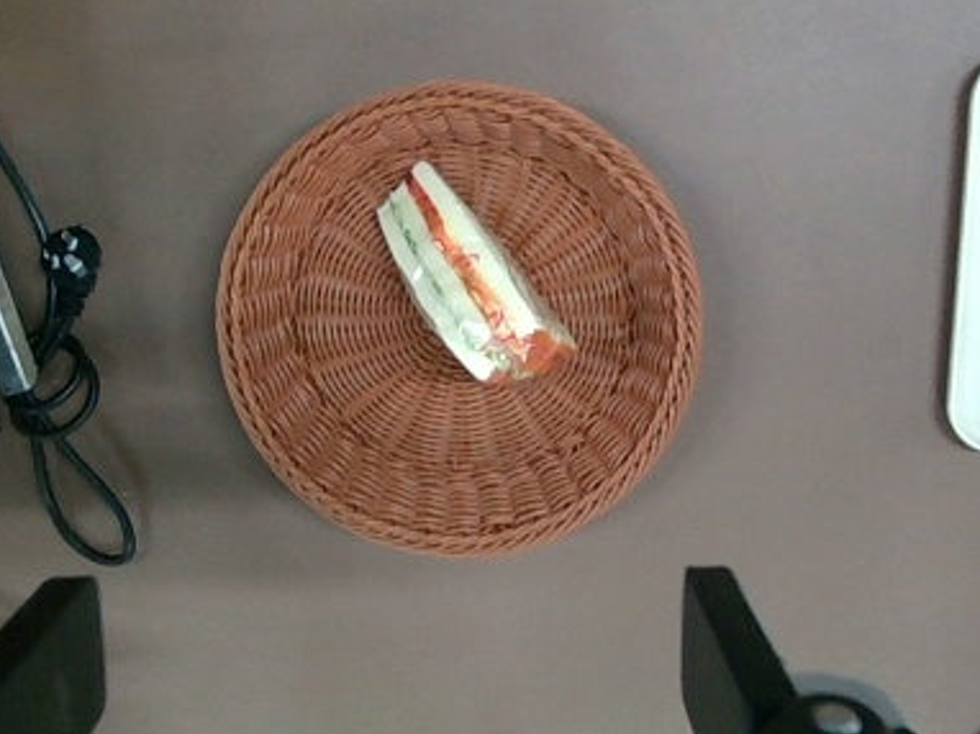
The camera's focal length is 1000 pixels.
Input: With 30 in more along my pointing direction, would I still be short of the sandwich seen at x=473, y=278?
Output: no
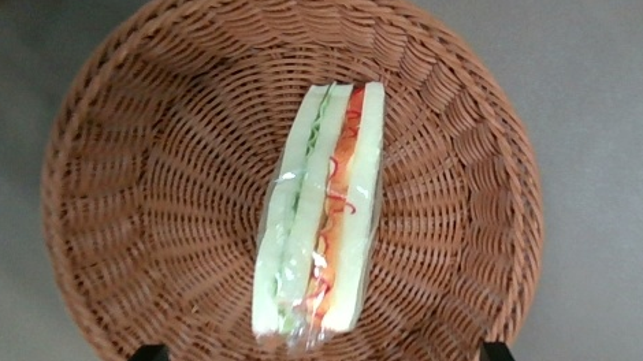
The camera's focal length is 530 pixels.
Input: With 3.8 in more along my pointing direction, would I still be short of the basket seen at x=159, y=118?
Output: yes
